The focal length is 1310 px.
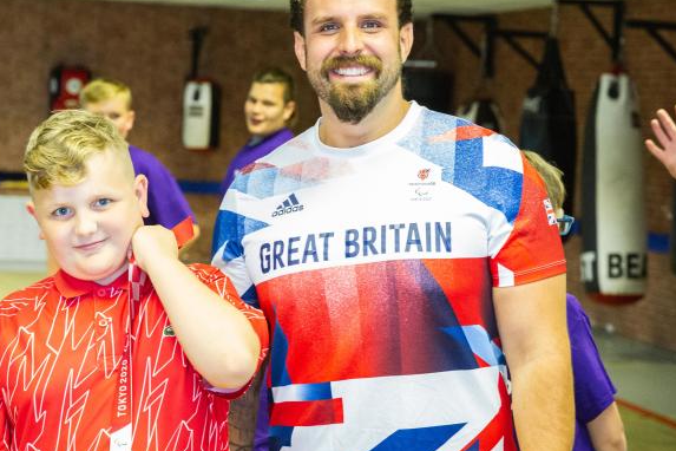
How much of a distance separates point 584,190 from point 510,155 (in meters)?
8.00

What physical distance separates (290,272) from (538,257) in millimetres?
377

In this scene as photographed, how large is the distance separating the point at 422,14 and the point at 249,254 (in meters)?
12.5

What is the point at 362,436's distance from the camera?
1963 mm

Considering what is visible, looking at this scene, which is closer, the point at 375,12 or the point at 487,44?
the point at 375,12

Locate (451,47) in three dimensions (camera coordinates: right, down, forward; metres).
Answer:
(1.30, -2.04, 15.07)

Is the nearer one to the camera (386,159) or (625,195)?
(386,159)

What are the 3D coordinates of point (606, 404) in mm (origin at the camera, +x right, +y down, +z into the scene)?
(533, 354, 2614)

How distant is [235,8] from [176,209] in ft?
36.5

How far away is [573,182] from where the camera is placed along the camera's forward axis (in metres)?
11.2

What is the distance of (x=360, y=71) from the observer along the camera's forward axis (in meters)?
2.00

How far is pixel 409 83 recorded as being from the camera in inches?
527

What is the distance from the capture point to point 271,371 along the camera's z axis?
206cm

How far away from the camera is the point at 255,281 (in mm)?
2082

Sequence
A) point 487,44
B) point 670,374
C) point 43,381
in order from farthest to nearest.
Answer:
point 487,44, point 670,374, point 43,381

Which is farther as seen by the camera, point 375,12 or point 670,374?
point 670,374

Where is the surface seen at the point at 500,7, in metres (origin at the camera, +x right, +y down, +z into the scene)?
(1.63, -2.19, 13.16)

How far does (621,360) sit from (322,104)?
27.2 ft

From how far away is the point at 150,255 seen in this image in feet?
6.07

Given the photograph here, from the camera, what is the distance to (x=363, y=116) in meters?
2.02

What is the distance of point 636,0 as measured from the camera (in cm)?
1132

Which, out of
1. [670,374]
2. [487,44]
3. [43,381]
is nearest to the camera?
[43,381]

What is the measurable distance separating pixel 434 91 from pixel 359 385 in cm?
1197
